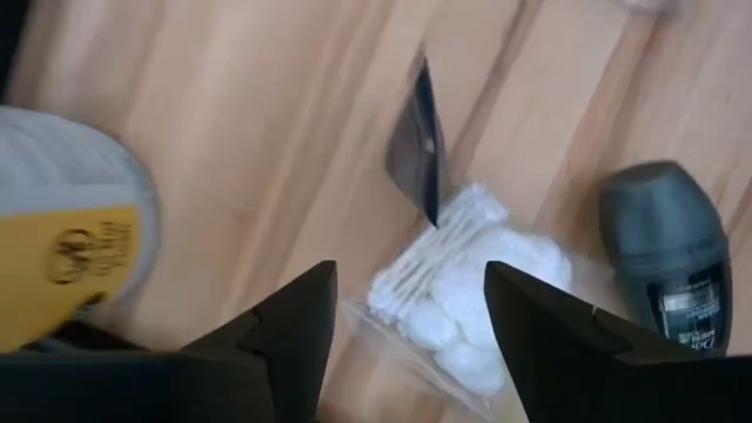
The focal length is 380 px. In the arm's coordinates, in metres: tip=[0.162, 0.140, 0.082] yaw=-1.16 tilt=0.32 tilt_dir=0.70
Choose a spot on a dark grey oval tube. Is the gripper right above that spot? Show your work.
Dark grey oval tube: at (664, 253)
Where the gripper would land: (415, 247)
Gap right in the picture ≈ 0.108 m
Gap up in the picture ≈ 0.000 m
Picture right, in the arm's axes = (cos(yaw), sin(yaw)) = (cos(-1.16), sin(-1.16)) = (0.399, -0.917)
Picture up, in the arm's axes = (-sin(yaw), cos(yaw)) = (0.917, 0.399)
Move = gap right × picture right + gap up × picture up = 0.108 × (0.399, -0.917) + 0.000 × (0.917, 0.399) = (0.043, -0.099) m
New position = tip + move = (0.162, 0.140) + (0.043, -0.099) = (0.205, 0.041) m
Distance to move = √(0.043² + (-0.099)²) = 0.108 m
Lined up (within 0.02 m)? 0.108 ≥ 0.02, so no
